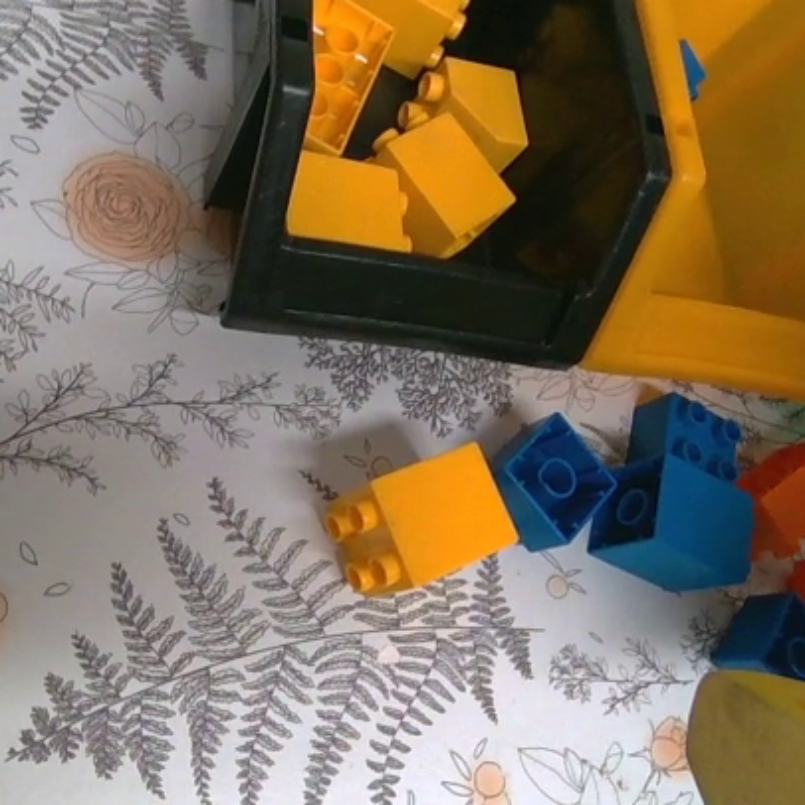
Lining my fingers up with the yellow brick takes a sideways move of 0.038 m right.
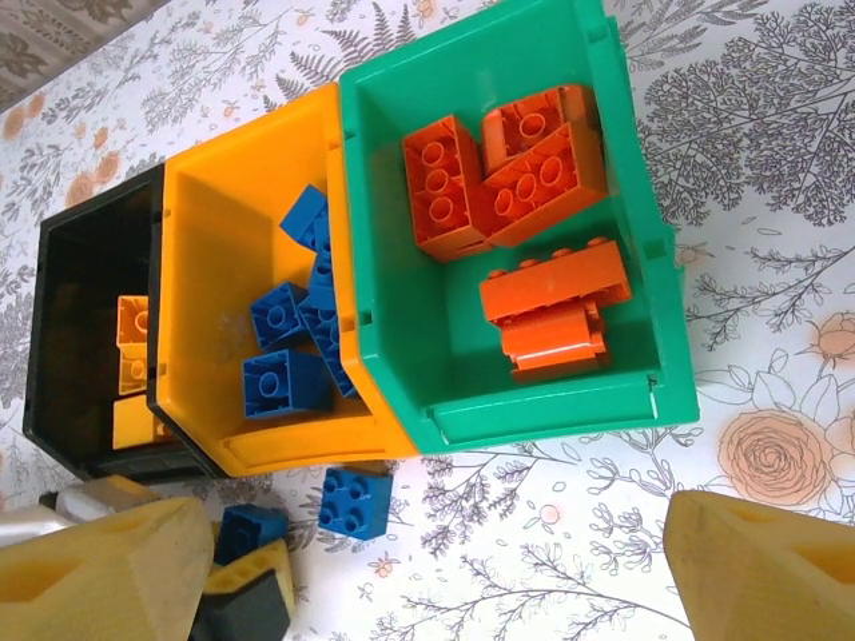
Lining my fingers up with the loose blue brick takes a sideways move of 0.039 m left.
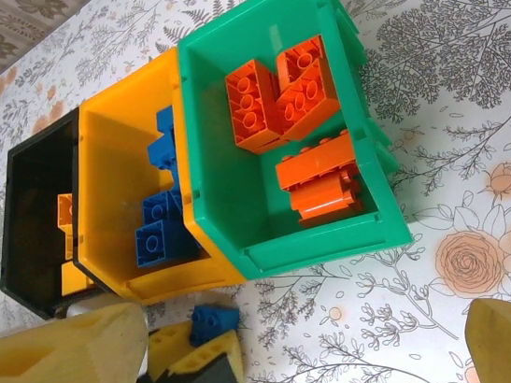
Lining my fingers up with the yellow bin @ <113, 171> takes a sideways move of 0.166 m left.
